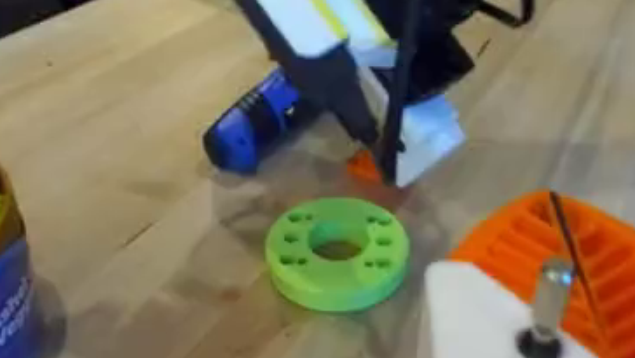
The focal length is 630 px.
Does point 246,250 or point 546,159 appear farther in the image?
point 546,159

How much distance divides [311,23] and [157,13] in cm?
47.9

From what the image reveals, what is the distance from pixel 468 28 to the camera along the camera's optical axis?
69.5 cm

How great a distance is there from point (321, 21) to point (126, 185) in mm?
244

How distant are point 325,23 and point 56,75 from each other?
0.399 metres

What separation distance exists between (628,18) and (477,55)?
0.774 feet

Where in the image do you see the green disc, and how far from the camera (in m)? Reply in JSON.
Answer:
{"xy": [337, 254], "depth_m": 0.408}

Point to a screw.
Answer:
(543, 299)

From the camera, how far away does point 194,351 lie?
35.5 centimetres

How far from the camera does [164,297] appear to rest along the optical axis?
388 mm

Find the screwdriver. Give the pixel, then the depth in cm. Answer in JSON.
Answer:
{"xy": [250, 131], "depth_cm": 47.5}

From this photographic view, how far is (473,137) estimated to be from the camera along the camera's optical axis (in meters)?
0.524

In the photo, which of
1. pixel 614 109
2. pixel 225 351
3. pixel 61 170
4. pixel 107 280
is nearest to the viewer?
pixel 225 351

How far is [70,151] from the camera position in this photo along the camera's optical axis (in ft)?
1.684

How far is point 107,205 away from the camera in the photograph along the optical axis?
18.09 inches

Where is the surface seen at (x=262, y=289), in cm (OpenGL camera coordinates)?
(-3.2, -6.7, -39.1)

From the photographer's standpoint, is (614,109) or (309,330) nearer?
(309,330)

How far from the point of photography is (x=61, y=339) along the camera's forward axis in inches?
14.41

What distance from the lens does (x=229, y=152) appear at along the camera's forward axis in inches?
18.45

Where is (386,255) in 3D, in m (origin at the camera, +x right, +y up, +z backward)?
(0.042, -0.047, -0.382)
